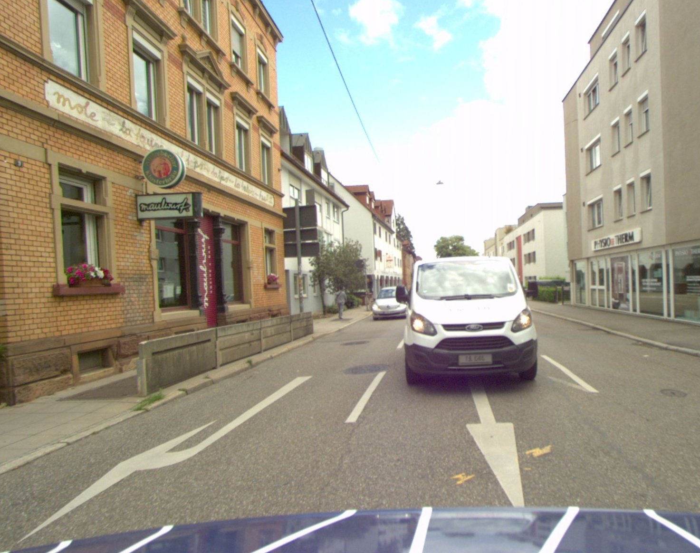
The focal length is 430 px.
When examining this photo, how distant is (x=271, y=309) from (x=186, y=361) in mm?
8340

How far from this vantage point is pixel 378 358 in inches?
394

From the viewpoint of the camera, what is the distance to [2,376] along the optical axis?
6.93 meters

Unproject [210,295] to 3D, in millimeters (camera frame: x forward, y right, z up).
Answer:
(12818, -3639, -561)

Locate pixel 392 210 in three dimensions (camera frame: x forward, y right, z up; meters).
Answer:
(61.66, 6.63, 9.31)

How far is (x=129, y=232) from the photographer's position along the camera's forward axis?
9.64m

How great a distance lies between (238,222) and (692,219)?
13564mm

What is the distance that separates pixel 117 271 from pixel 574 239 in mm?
21123

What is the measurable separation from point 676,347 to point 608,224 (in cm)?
1023

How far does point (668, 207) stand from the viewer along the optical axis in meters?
12.4

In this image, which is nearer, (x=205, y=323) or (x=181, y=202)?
(x=181, y=202)

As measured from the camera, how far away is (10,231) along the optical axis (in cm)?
724

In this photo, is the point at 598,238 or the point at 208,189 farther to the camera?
the point at 598,238

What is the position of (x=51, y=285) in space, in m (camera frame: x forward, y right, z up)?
(7.84, -4.56, -0.17)

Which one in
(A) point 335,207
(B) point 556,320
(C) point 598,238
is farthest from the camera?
(A) point 335,207

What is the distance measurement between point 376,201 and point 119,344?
44.2 meters

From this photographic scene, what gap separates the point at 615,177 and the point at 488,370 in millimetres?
15509

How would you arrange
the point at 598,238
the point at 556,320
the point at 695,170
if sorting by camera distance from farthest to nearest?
the point at 598,238 > the point at 556,320 > the point at 695,170

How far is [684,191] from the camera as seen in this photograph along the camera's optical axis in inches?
454

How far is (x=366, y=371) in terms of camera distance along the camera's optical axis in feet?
28.1

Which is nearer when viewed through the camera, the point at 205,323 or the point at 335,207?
the point at 205,323

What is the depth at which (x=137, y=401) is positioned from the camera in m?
6.88

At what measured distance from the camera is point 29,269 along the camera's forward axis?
751cm
